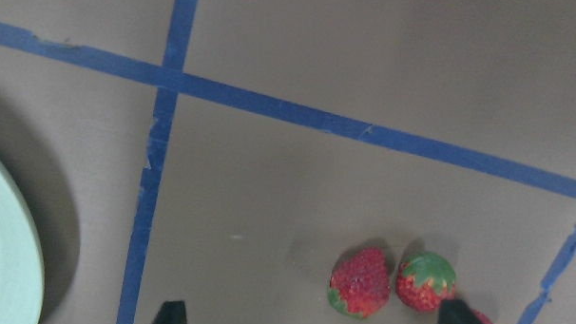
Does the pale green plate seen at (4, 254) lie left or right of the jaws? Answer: left
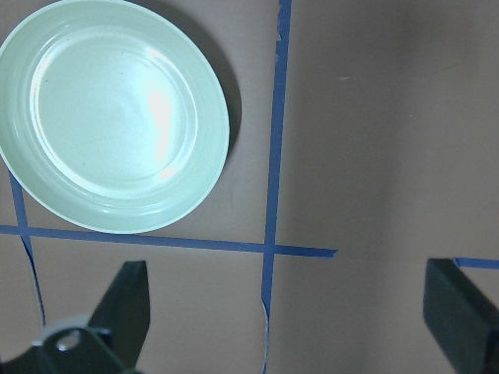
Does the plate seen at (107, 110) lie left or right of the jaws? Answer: left
